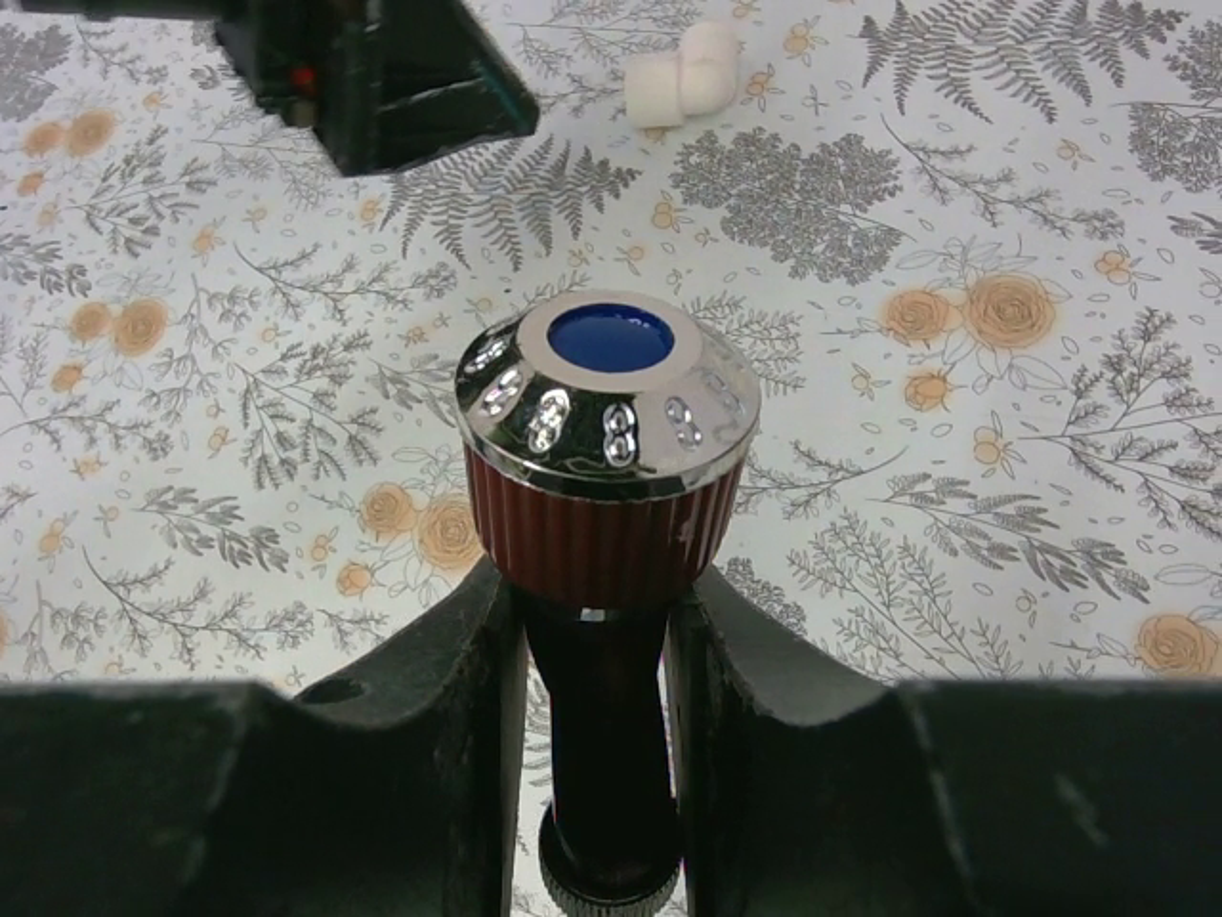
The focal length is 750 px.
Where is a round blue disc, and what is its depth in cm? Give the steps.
Position in the image: (608, 335)
Endpoints: (548, 338), (673, 338)
Size in the image = 673 - 548 = 125 px
Real size: about 1.6 cm
Depth = focal length * real size / size in the image = 750 * 1.6 / 125 = 9.6 cm
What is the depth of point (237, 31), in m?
0.225
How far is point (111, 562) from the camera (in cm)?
41.6
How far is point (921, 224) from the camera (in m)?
0.373
